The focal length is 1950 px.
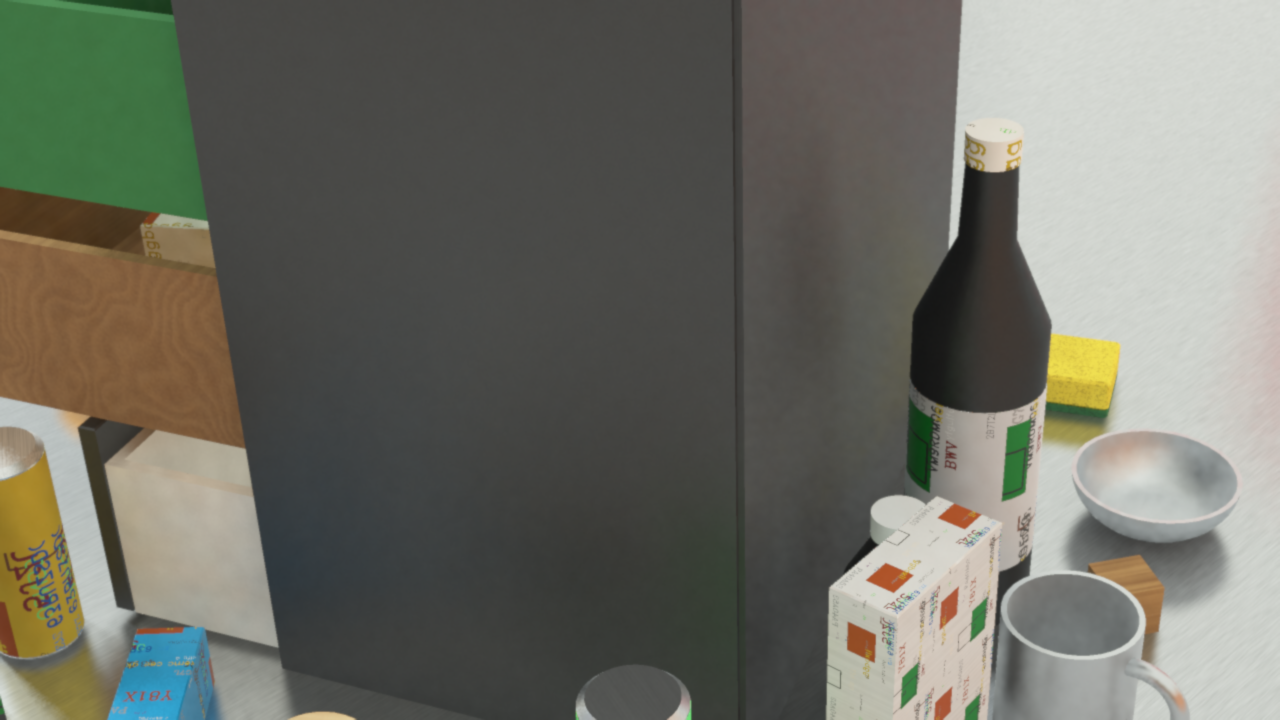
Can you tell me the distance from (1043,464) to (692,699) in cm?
37.0

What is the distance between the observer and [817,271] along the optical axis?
3.266 ft

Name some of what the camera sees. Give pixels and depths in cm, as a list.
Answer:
- bowl (1156, 484): 124.6 cm

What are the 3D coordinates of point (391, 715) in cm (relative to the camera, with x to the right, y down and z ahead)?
(-13.9, 19.9, 109.0)

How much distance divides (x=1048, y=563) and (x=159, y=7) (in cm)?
62.8

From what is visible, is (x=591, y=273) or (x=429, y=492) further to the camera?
(x=429, y=492)

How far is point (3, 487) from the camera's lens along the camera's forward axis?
107.6 centimetres

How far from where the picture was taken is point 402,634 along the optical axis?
3.527ft

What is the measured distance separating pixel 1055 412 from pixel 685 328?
20.01 inches

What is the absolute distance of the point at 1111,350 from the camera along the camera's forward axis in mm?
1345

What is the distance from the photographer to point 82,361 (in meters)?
1.077

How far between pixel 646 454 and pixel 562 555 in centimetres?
8.8

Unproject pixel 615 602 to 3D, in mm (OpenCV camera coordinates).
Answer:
(-13, 125, 1002)

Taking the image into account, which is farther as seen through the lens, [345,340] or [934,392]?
[934,392]

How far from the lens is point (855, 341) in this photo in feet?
3.604

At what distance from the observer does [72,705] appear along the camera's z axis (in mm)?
1106

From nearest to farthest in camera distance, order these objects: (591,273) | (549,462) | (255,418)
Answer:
(591,273), (549,462), (255,418)

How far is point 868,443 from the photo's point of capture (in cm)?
117.4
